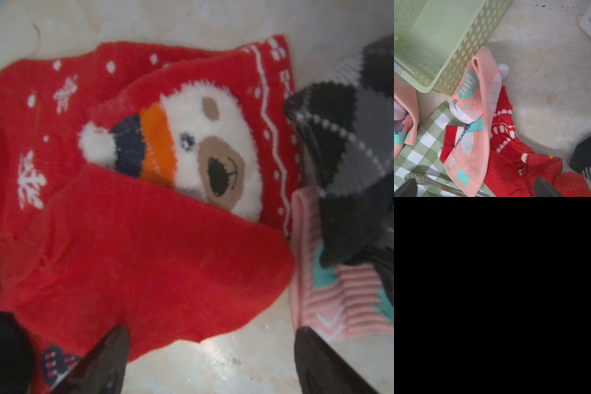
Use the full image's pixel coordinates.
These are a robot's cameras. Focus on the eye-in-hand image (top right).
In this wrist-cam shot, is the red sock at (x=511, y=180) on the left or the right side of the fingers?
Right

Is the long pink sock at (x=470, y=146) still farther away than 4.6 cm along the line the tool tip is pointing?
Yes

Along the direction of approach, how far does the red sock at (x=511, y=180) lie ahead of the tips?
5.1 cm

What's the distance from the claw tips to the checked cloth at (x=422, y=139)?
18.4 cm

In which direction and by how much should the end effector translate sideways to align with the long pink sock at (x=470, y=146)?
Left by 1.1 cm

